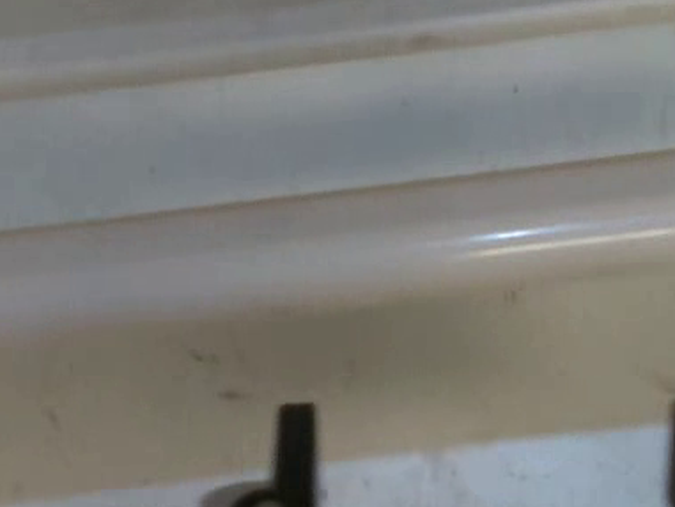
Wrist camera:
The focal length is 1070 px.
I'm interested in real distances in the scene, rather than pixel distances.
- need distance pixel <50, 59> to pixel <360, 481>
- about 163 millimeters
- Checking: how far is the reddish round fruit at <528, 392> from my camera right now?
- not in this picture
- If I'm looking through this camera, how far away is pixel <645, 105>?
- about 316 millimeters
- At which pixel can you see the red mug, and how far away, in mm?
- can't see any red mug
